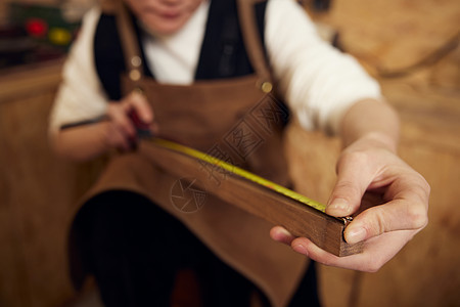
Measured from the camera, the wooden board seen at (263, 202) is 76.9 centimeters away.
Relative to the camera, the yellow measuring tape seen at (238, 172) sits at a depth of 82.2 centimeters.
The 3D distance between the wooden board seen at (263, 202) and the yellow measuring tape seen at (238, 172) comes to 7.2 centimeters.
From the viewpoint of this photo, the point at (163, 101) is 122.7 centimeters away.
